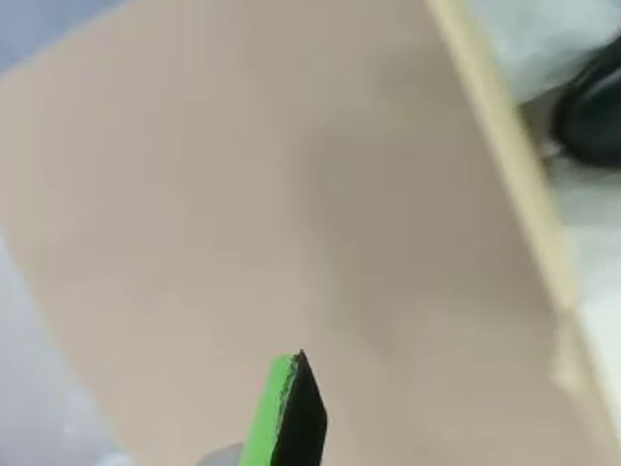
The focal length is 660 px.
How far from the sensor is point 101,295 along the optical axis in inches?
20.36

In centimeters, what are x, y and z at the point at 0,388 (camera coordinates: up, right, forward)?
(-51.5, -102.8, 198.7)

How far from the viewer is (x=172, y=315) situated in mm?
500

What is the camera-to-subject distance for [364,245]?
0.432m

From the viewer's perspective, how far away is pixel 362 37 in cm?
38.6

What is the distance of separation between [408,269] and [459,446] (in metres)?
0.147

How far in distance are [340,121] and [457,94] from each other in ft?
0.247

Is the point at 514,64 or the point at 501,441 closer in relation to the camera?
the point at 514,64

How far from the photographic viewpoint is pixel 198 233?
46.7 centimetres

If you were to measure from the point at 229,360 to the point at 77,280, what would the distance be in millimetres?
142

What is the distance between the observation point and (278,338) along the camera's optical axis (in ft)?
1.567

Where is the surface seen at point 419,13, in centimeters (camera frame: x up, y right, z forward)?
(13.0, 6.3, 37.1)

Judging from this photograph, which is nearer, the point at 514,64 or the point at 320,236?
the point at 514,64

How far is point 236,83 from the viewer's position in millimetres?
421

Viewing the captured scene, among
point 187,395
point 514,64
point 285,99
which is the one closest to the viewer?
point 514,64

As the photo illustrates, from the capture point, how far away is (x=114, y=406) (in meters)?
0.560

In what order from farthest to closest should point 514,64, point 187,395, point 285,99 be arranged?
point 187,395 > point 285,99 > point 514,64

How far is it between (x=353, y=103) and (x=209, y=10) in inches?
4.49

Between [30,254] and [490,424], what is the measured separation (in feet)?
1.286

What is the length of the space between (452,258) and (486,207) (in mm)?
42

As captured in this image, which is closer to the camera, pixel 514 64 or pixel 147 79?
pixel 514 64

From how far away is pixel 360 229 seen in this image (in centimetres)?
42.9

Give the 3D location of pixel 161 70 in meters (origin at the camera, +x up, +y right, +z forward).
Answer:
(0.109, -0.104, 0.435)
